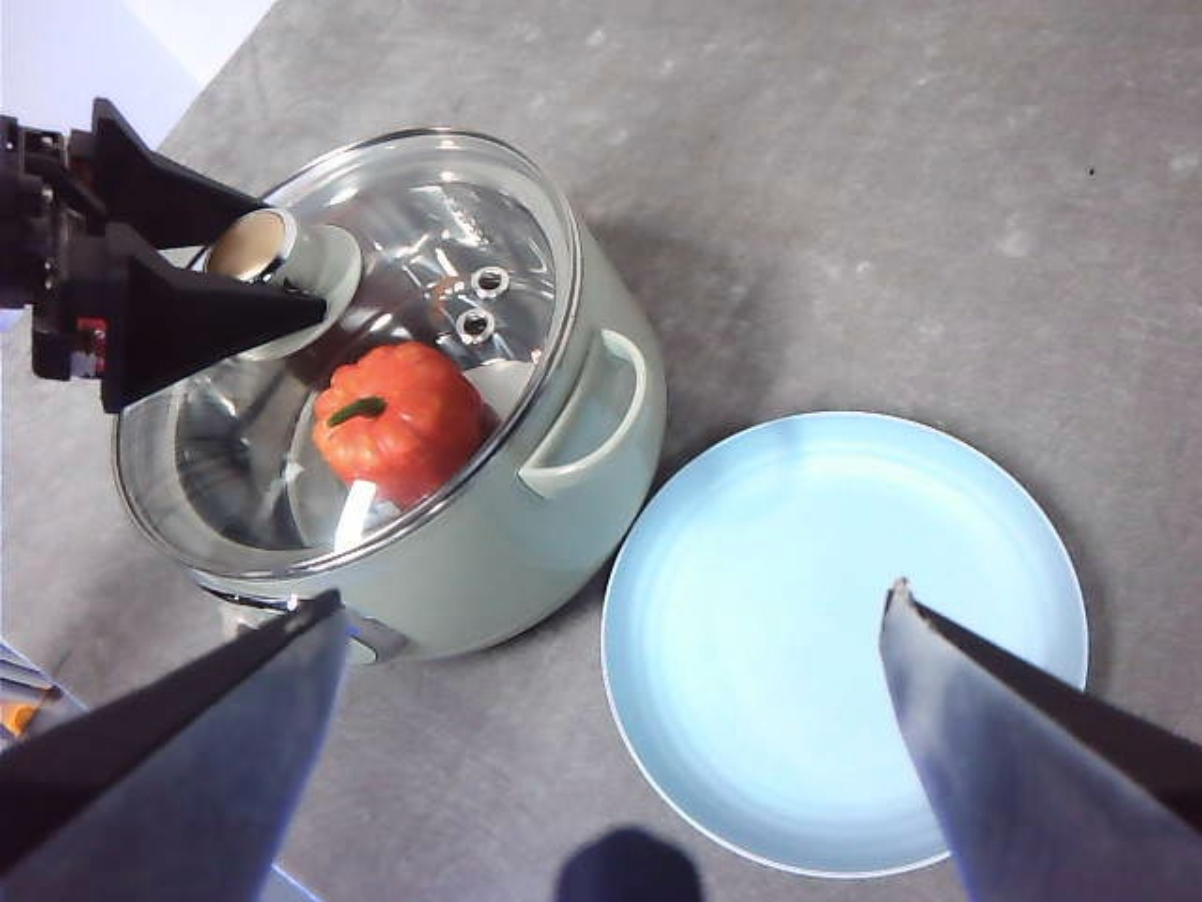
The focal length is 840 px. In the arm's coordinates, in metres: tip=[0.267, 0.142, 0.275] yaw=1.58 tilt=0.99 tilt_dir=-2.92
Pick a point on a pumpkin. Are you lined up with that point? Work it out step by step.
Pumpkin: at (397, 418)
Spot straight below the gripper: (807, 853)
Error right in the image ≈ -0.156 m
Error up in the image ≈ 0.177 m
Image right, in the arm's axes = (cos(yaw), sin(yaw)) = (cos(1.58), sin(1.58)) = (-0.009, 1.000)
Image up, in the arm's axes = (-sin(yaw), cos(yaw)) = (-1.000, -0.009)
Move = error right · image right + error up · image up = -0.156 · (-0.009, 1.000) + 0.177 · (-1.000, -0.009) = (-0.176, -0.158) m
Goal = tip + move = (0.267, 0.142) + (-0.176, -0.158) = (0.091, -0.016) m
Distance to move = √((-0.176)² + (-0.158)²) = 0.237 m
Lined up (within 0.02 m)? 0.237 ≥ 0.02, so no
